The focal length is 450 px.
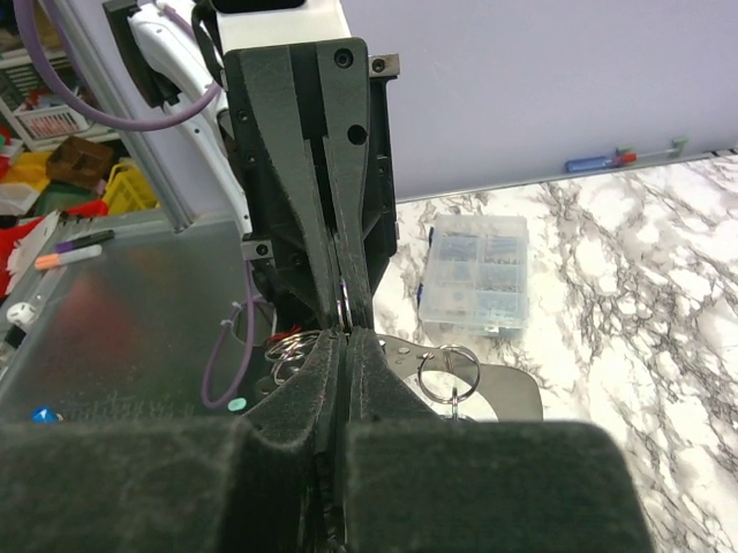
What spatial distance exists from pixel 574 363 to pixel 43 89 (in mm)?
2696

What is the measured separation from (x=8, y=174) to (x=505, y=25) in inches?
87.94

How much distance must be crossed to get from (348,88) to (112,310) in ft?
2.31

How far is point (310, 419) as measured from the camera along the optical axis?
0.07 metres

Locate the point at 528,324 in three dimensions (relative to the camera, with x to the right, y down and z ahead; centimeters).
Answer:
(20.4, 5.8, 59.1)

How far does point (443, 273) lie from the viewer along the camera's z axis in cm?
63.1

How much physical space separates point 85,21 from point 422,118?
507mm

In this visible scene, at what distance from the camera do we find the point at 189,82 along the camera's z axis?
392mm

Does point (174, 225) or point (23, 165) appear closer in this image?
point (174, 225)

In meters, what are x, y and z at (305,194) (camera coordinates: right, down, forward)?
(-0.025, -0.032, 0.170)

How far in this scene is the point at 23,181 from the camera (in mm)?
1996

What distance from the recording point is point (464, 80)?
28.33 inches

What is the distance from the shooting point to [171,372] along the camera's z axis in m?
0.63

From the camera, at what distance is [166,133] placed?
2.470ft

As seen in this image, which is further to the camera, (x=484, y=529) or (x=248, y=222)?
(x=248, y=222)

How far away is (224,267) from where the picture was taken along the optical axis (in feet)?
2.50

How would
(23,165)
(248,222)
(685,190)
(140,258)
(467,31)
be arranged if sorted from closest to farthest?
(248,222) → (467,31) → (685,190) → (140,258) → (23,165)

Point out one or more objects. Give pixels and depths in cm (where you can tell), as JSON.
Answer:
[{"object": "box", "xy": [479, 274], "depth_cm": 62.1}, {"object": "keyring", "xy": [343, 302]}]
